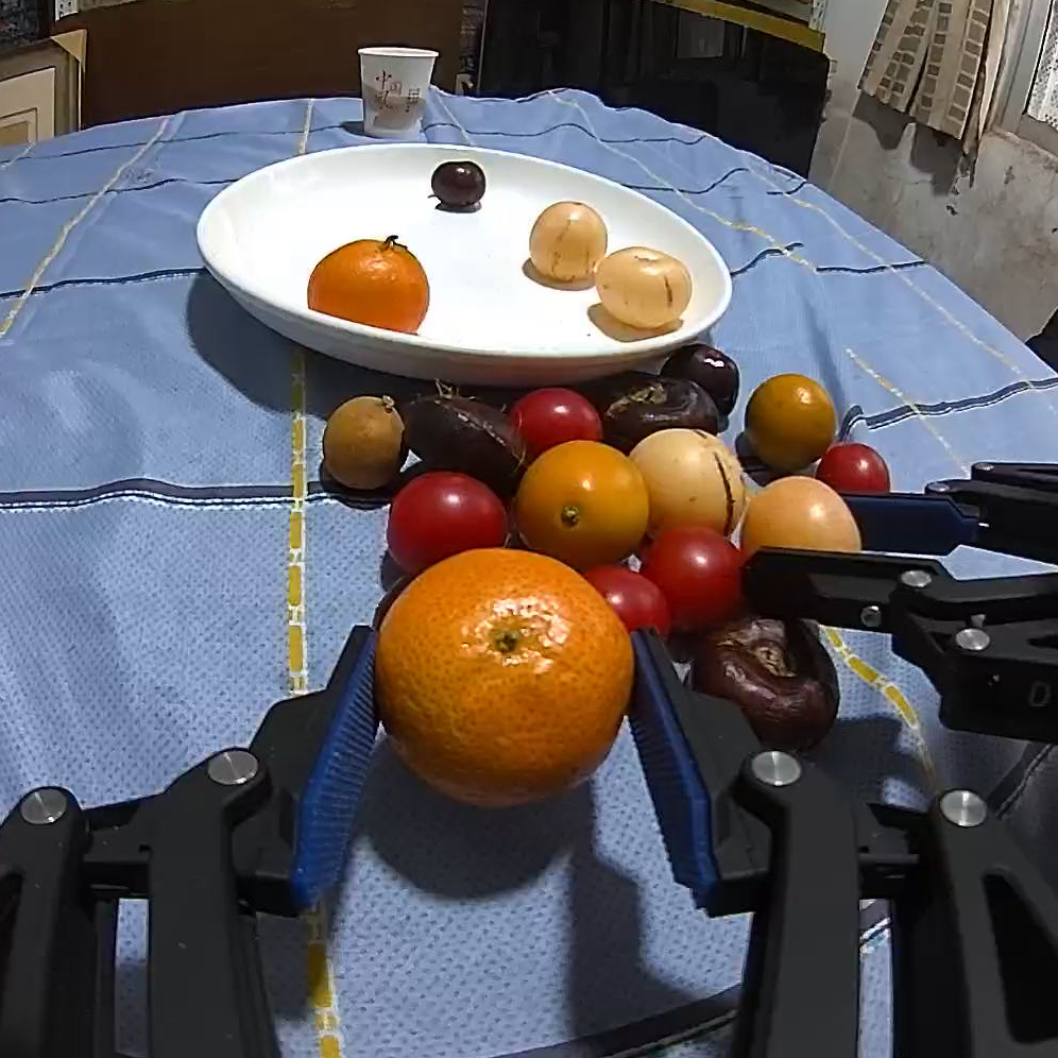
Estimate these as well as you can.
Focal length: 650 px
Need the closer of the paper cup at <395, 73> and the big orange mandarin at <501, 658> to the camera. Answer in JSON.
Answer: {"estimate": "big orange mandarin"}
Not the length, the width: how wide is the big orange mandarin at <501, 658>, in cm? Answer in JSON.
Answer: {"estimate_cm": 4.3}
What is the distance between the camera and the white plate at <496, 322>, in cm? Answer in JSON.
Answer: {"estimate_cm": 28.0}
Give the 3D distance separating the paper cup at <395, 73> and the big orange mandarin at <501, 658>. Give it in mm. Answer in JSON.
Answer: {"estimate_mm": 558}
